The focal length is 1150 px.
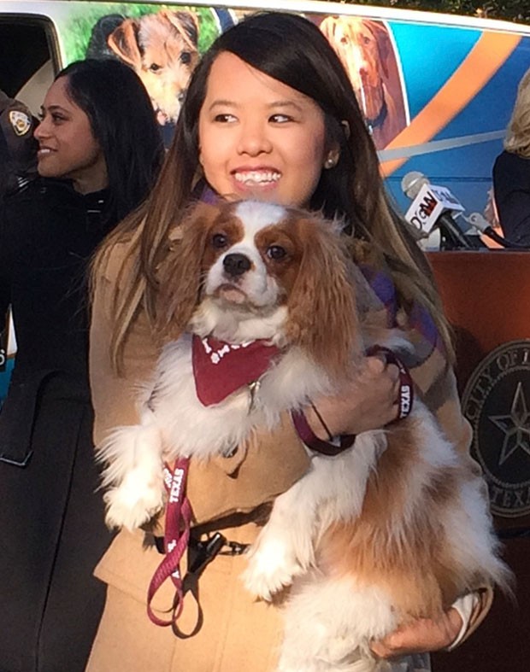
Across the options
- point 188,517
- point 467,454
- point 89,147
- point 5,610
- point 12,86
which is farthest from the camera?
point 12,86

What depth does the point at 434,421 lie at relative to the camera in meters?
2.52

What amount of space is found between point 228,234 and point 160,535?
0.61m

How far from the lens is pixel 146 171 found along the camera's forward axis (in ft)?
12.4

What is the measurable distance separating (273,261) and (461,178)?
16.9 feet

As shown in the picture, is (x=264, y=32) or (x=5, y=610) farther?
(x=5, y=610)

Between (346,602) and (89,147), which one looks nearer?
(346,602)

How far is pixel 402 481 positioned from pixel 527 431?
1.25 meters

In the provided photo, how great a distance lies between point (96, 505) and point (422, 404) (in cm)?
107

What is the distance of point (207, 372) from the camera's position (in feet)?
7.48

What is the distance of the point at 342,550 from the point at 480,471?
0.46 m

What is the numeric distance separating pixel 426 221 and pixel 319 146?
6.54ft

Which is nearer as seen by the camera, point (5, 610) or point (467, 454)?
point (467, 454)

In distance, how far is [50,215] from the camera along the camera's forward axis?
3529 millimetres

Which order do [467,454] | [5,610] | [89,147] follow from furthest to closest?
[89,147] > [5,610] > [467,454]

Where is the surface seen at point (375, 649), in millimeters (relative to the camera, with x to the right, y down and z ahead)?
(224, 635, 2336)

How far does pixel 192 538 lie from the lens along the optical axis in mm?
2211

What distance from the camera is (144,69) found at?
20.2ft

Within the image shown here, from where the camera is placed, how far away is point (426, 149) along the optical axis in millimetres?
7062

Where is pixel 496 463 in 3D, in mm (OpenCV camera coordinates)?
(699, 385, 3488)

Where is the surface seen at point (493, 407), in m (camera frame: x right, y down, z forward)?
(0.69, 0.22, 3.47)

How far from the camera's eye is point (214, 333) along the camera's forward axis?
91.7 inches

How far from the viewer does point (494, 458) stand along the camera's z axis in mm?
3482
